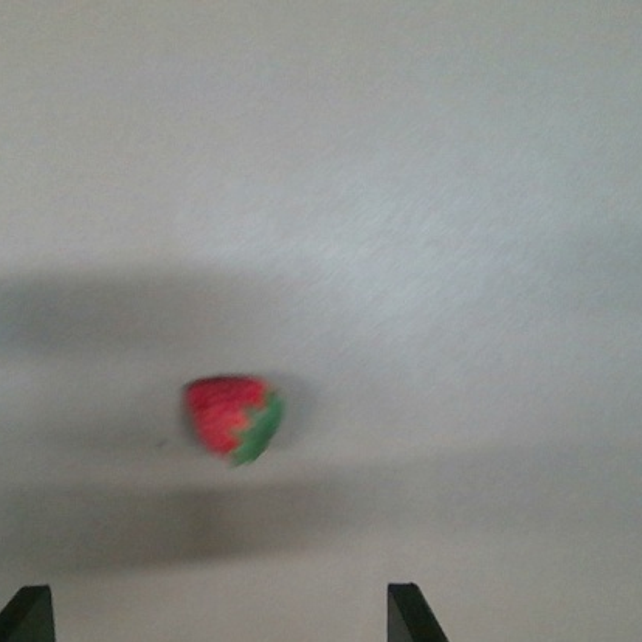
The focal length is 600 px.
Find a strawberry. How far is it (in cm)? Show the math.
Position in the image: (236, 410)
Opposite edges: (191, 420), (279, 420)
Apparent size = 279 - 191 = 88 px
Real size: about 3.2 cm
Depth = focal length * real size / apparent size = 600 * 3.2 / 88 = 21.8 cm
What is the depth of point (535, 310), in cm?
23.5
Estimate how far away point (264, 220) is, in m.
0.227
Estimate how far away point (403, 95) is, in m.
0.222
